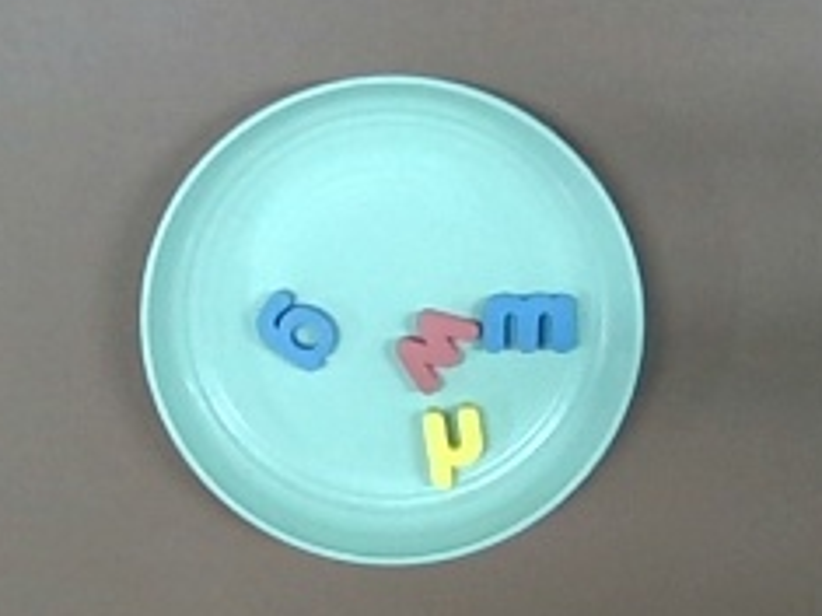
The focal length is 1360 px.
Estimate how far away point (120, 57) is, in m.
0.55
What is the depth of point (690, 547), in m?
0.58
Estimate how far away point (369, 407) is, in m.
0.57
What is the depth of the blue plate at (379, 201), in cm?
54.1
